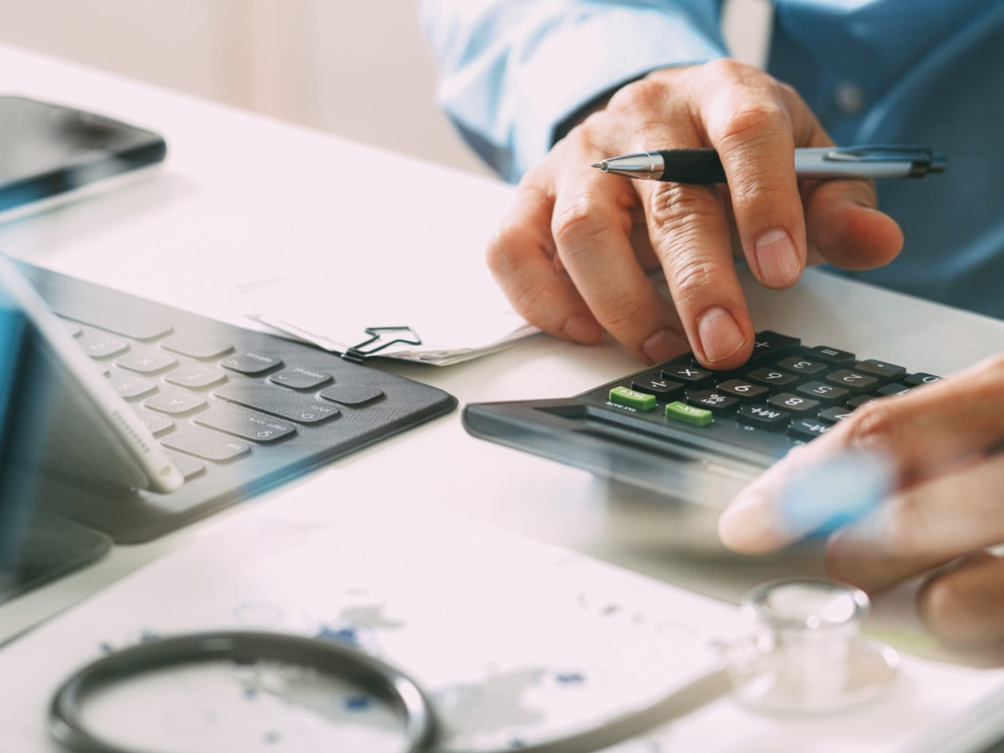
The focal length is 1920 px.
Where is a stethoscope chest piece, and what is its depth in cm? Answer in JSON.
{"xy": [809, 649], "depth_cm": 51.9}
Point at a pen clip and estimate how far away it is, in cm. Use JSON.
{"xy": [890, 155], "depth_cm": 77.5}
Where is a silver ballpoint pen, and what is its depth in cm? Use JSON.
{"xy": [803, 163], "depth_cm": 74.9}
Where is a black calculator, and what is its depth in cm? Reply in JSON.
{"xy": [697, 415], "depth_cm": 60.8}
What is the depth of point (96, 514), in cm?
59.2
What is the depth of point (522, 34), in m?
0.994
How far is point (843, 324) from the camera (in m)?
0.744
